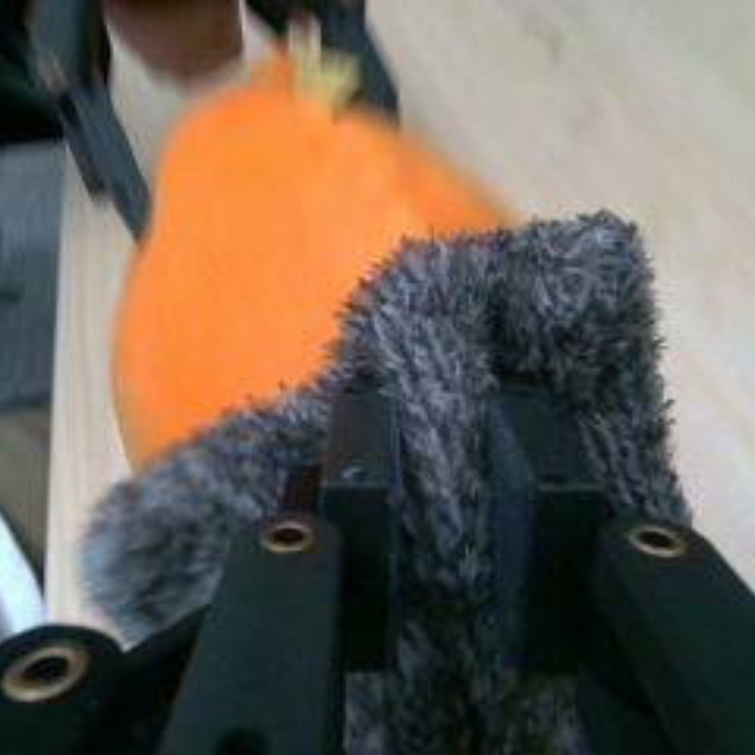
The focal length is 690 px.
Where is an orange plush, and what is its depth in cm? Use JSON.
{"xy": [297, 187], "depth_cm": 14.8}
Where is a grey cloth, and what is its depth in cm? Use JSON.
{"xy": [511, 303], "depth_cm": 9.8}
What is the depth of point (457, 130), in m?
0.321
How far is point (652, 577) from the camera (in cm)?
6.4
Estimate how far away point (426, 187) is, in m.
0.147
